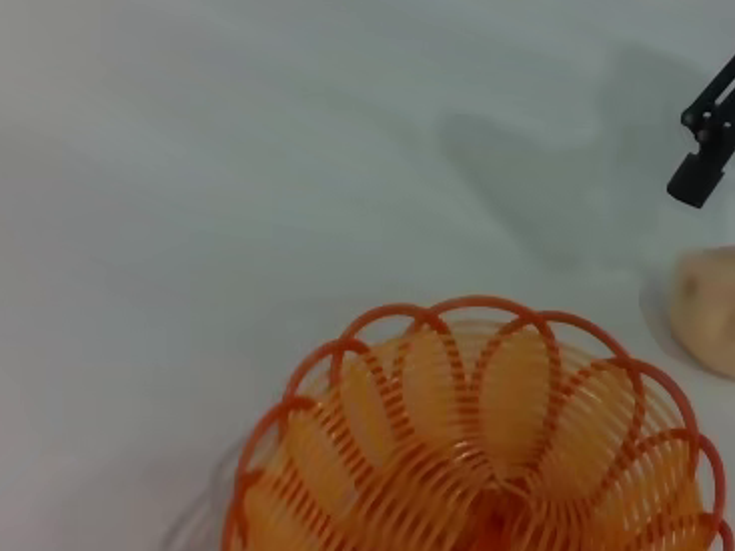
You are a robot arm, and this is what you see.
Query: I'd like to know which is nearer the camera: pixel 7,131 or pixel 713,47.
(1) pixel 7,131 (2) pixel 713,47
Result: (1) pixel 7,131
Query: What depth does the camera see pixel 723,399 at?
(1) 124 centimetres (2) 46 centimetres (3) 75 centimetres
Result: (2) 46 centimetres
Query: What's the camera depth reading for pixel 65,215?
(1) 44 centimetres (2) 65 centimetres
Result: (1) 44 centimetres
